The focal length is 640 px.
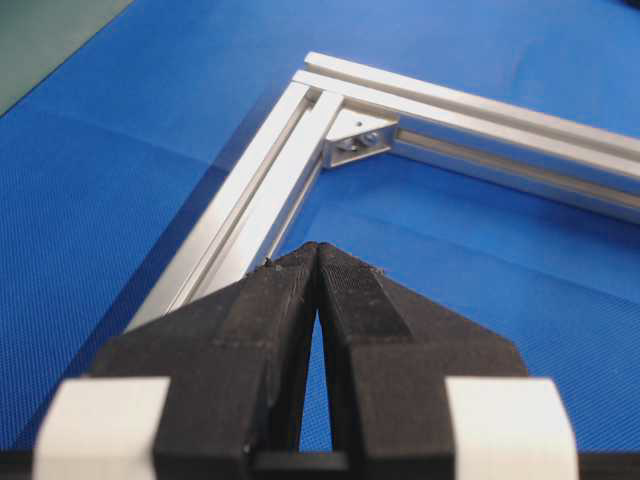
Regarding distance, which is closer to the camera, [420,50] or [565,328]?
[565,328]

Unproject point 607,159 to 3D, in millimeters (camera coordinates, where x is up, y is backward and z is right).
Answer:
(33, -274, 129)

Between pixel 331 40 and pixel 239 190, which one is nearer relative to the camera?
pixel 239 190

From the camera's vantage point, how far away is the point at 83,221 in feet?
0.866

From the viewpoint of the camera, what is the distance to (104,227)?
0.262m

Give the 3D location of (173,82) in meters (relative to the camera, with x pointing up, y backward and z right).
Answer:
(0.081, -0.336, -0.071)

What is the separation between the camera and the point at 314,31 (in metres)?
0.379

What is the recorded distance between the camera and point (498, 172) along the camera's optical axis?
28.6 cm

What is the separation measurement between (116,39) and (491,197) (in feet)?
0.741

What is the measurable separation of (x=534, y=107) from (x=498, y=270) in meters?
0.124

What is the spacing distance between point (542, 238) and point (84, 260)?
189 mm

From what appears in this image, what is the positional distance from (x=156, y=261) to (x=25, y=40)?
0.186 meters

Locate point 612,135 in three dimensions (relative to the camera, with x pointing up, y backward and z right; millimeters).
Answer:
(45, -282, 135)

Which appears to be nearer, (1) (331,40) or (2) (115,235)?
(2) (115,235)

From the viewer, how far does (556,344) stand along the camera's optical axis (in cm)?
23.5

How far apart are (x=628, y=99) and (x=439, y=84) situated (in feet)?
0.348

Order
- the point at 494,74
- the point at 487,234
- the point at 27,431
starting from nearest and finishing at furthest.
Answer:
1. the point at 27,431
2. the point at 487,234
3. the point at 494,74

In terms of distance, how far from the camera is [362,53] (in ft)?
1.198

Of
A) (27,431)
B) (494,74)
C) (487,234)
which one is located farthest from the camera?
(494,74)

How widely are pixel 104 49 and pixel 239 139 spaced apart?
0.359 feet

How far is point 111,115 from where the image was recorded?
314 millimetres

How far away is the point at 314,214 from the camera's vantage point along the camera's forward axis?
10.73 inches

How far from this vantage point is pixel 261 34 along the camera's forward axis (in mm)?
373
